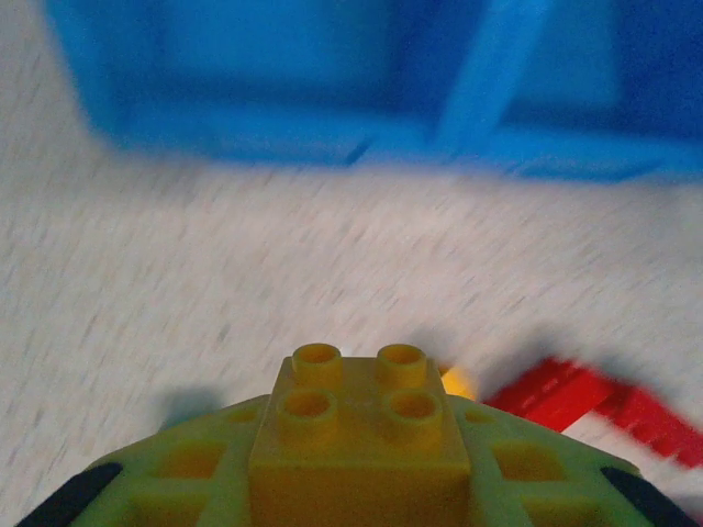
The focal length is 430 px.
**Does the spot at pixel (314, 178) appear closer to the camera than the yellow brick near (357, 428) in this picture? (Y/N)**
N

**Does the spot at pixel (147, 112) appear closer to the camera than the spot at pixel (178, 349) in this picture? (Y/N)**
Y

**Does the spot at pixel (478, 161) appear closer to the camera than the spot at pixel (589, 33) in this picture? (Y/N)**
Y

